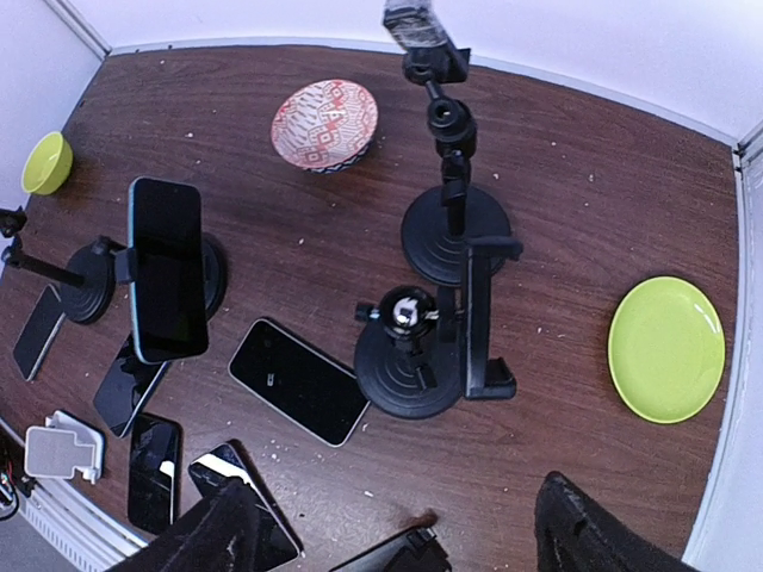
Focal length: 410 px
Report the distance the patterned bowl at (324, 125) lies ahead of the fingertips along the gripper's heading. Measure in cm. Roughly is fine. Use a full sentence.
In the gripper's forward direction, the gap from the tips to the patterned bowl at (324, 125) measures 43cm.
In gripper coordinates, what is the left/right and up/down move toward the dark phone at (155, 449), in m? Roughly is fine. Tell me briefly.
You'd move 0.27m left and 0.25m down.
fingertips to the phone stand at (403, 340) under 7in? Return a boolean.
true
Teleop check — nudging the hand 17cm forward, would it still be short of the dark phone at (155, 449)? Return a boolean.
true
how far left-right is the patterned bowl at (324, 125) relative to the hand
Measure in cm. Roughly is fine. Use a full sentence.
The sideways correction needed to align the end effector with the patterned bowl at (324, 125) is 8cm left.
